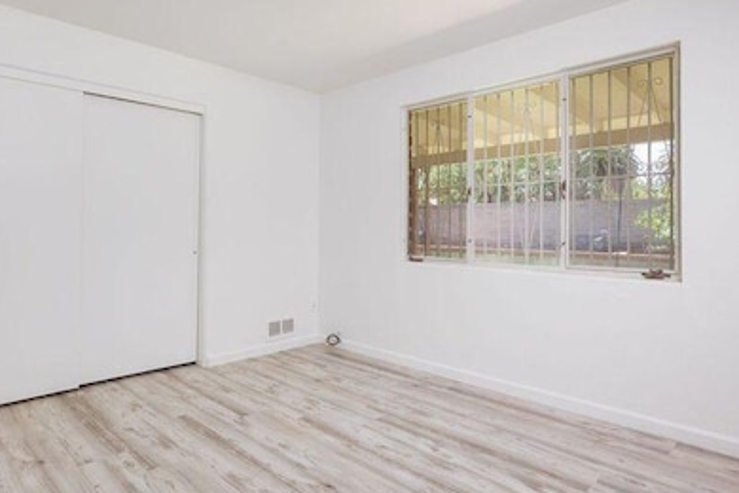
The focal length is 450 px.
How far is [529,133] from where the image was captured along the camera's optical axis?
3.54 m

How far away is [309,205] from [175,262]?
1593 millimetres

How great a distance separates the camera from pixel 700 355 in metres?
2.87

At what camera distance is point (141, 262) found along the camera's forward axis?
11.3ft

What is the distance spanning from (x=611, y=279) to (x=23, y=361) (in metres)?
3.93

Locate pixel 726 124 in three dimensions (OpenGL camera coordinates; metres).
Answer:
(1.94, 0.69, -2.77)

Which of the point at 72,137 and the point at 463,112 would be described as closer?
the point at 72,137

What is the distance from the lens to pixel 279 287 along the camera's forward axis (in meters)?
4.47

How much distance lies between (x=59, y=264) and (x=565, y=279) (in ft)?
11.6

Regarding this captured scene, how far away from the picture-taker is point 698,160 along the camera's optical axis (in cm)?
285

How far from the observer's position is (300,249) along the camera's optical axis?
184 inches

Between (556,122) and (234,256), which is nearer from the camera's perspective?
(556,122)

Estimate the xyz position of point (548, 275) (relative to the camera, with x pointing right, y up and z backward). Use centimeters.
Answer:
(121, -19, -339)

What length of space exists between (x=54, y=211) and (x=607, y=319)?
3.81 meters

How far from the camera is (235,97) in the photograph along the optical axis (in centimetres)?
399

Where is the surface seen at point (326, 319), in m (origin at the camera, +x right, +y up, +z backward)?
(-0.50, -0.76, -4.80)

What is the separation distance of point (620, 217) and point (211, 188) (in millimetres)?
3118

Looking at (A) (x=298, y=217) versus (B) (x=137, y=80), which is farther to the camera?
(A) (x=298, y=217)

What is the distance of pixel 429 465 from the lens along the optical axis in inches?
97.2

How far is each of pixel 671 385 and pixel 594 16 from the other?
236 cm

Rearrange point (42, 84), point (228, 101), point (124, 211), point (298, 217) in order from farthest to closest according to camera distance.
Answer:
point (298, 217) > point (228, 101) > point (124, 211) > point (42, 84)

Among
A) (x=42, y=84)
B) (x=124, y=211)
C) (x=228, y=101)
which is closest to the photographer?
(x=42, y=84)

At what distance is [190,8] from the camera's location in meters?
2.73
